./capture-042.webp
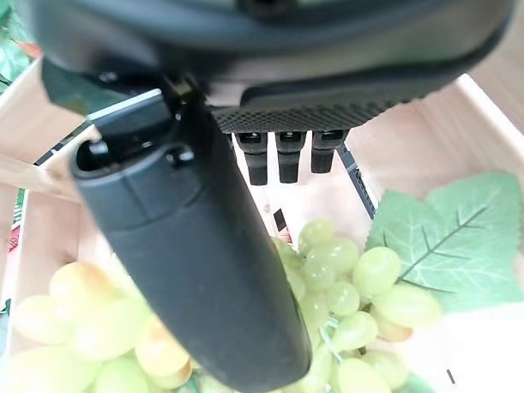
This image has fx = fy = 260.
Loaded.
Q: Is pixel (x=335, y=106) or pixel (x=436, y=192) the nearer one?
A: pixel (x=335, y=106)
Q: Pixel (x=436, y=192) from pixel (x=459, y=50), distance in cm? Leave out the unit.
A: 12.9
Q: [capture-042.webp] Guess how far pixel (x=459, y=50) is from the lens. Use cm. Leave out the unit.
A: 5.0
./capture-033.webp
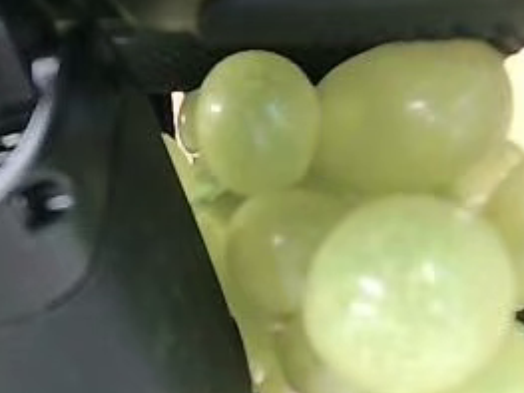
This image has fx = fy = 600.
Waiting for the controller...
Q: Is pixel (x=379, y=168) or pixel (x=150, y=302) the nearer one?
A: pixel (x=150, y=302)
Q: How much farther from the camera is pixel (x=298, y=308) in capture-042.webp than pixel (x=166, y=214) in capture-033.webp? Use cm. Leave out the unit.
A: 3.2
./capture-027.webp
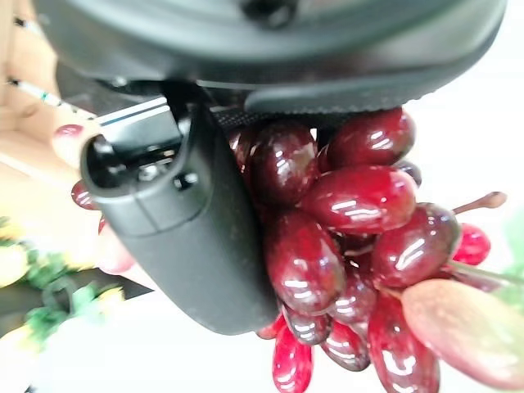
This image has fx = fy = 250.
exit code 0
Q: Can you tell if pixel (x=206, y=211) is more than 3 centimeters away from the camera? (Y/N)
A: Y.
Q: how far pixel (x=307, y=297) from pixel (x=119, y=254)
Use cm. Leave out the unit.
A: 8.3
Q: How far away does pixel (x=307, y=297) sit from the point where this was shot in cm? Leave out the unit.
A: 6.4
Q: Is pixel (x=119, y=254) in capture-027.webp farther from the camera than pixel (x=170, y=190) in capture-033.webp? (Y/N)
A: Y.
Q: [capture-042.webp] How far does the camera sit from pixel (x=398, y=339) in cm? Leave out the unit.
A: 15.9
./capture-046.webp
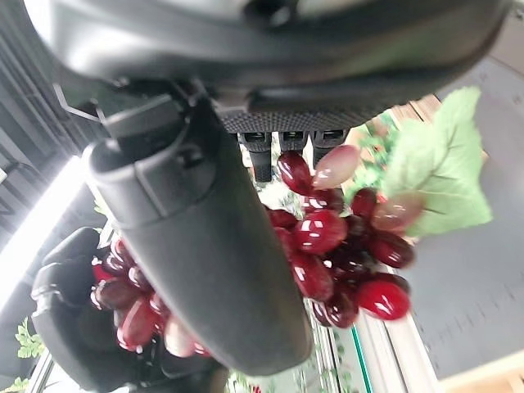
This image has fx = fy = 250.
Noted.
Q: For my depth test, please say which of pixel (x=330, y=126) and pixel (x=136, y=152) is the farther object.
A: pixel (x=330, y=126)
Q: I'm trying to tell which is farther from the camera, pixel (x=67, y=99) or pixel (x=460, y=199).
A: pixel (x=460, y=199)
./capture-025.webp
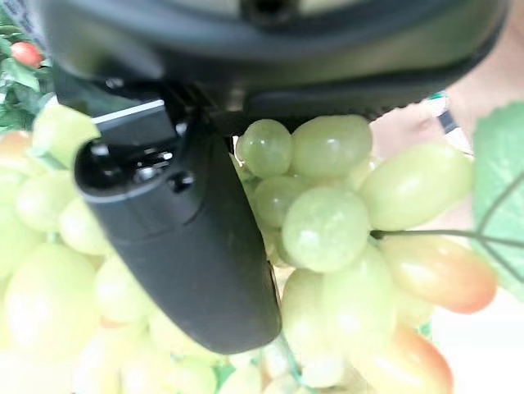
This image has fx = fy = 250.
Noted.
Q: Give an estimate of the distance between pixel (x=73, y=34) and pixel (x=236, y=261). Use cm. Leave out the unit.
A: 5.6
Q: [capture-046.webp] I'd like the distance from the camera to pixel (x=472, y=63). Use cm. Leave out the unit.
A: 4.8
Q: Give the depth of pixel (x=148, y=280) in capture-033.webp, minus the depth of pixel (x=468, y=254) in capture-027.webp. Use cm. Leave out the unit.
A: -5.2
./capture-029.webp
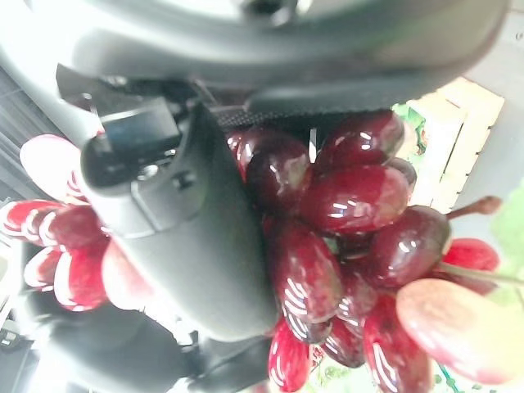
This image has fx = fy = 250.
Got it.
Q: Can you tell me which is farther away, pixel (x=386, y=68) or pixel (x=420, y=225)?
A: pixel (x=420, y=225)
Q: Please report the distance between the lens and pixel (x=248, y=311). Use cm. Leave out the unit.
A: 7.8
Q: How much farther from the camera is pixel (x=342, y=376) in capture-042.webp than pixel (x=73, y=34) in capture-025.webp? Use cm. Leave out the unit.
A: 8.5
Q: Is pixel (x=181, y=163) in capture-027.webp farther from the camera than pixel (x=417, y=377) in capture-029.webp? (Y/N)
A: N.
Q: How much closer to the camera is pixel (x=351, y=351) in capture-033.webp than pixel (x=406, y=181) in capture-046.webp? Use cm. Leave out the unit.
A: 8.0
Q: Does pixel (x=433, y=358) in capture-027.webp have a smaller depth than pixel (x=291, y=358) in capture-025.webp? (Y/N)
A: Y.
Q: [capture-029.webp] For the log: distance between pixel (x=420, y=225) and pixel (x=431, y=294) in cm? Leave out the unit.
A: 2.1
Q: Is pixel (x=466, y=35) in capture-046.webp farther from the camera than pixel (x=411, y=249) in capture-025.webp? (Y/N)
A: N.
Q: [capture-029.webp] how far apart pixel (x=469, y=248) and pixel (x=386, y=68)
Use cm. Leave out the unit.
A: 8.6
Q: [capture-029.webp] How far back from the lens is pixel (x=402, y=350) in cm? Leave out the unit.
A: 7.7
